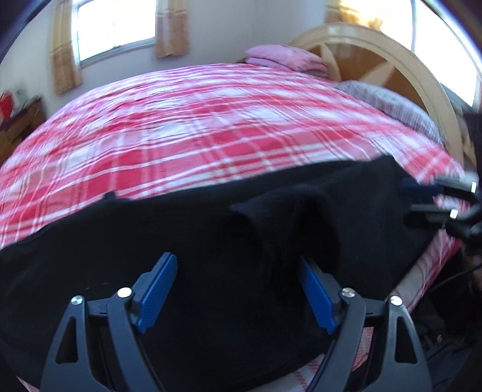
the pink folded cloth at (283, 58) observed depth - 915mm
est. distance the spot at (111, 164) to the black pants at (211, 241) - 172mm
farther item, the black pants at (211, 241) vs the spot at (244, 178) - the spot at (244, 178)
the spot at (304, 270) depth estimate - 96mm
depth at the spot at (213, 183) - 171mm
depth reading for the spot at (207, 336) - 87mm
